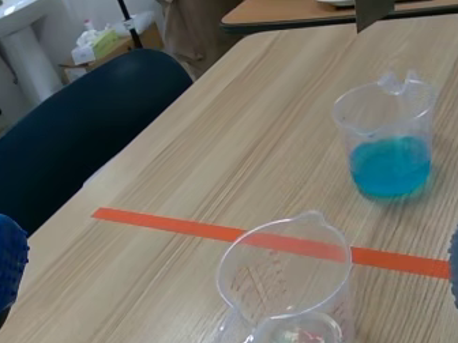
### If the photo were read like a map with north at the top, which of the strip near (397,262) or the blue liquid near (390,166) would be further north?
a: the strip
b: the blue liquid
b

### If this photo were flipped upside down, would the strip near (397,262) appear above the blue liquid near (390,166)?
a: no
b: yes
b

